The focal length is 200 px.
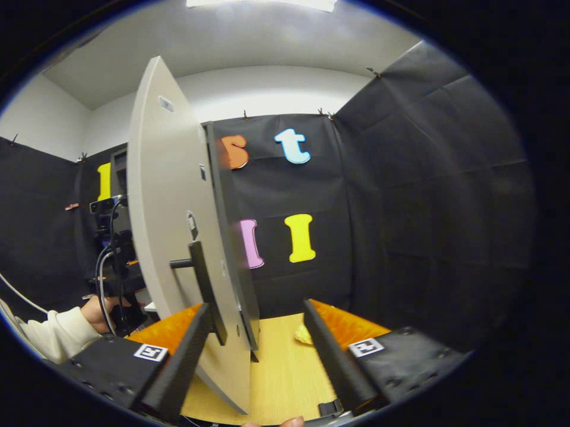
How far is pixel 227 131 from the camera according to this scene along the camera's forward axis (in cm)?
93.9

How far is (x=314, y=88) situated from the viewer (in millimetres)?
1188

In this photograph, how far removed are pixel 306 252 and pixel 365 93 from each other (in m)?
0.941

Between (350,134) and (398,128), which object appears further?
(350,134)

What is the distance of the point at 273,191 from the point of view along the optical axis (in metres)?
0.946

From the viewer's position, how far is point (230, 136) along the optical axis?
3.067 feet

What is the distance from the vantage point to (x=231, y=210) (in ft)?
1.568

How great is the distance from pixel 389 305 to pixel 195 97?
1814 mm

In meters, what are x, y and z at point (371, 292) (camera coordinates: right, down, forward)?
(0.443, 0.424, 0.791)

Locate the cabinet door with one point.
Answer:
(175, 236)

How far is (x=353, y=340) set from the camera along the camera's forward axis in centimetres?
7.6

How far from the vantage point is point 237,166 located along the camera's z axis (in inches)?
36.15

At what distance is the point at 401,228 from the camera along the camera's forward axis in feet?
2.102

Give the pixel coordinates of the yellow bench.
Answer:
(281,368)

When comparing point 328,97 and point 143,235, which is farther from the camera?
point 328,97

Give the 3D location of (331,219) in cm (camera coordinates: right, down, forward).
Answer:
(24.2, 3.2, 97.6)

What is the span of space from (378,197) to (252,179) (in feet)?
1.997

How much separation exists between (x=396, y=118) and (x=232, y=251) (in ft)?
2.517

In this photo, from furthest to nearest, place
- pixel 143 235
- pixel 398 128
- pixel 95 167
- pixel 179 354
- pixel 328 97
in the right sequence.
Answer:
pixel 328 97 > pixel 95 167 > pixel 398 128 > pixel 143 235 > pixel 179 354
